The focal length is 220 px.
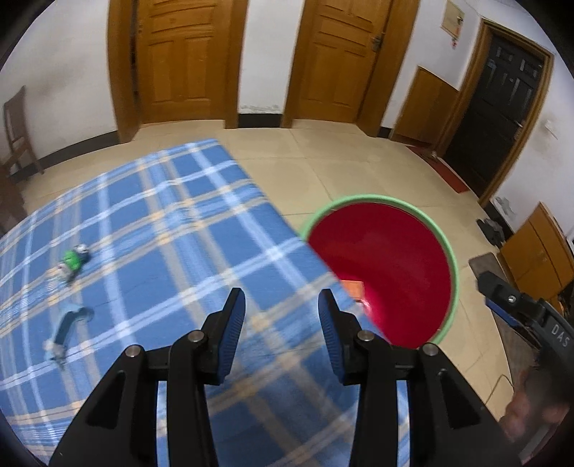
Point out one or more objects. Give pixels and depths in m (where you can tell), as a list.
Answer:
- table (172, 230): 0.204 m
- dark door (494, 107)

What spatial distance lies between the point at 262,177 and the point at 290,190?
0.179 metres

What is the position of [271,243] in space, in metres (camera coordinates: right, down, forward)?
(-0.012, 0.005, 0.212)

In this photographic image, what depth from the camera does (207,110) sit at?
5.132 feet

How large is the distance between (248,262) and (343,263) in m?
0.294

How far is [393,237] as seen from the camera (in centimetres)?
35.3

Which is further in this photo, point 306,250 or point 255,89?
point 255,89

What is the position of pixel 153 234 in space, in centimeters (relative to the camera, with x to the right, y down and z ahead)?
(-13.4, -0.4, 19.7)

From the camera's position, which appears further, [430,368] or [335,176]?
[335,176]

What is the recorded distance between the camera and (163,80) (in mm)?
1260

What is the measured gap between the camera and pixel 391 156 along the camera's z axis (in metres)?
1.697

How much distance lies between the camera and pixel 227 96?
4.430ft

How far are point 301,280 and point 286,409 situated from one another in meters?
0.109

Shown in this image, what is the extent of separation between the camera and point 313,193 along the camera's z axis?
116.7 cm

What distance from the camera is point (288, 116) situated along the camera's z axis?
160.0 cm

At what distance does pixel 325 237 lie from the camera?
1.134 feet

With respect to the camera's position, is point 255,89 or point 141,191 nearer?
point 141,191

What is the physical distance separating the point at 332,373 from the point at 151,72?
2.104 metres
